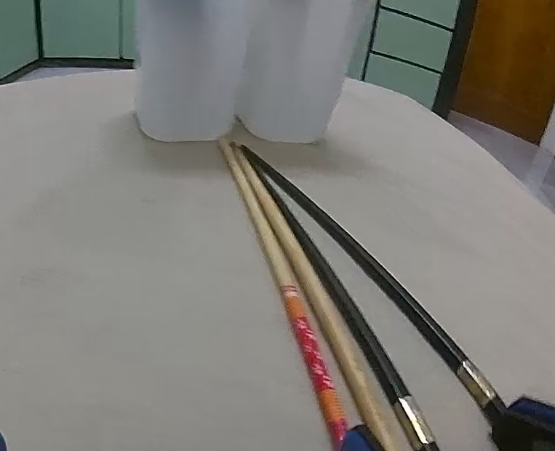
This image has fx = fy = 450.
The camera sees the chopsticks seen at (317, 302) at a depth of 0.18 m.
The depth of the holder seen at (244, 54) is 0.27 m.
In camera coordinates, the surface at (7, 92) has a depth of 0.33 m.
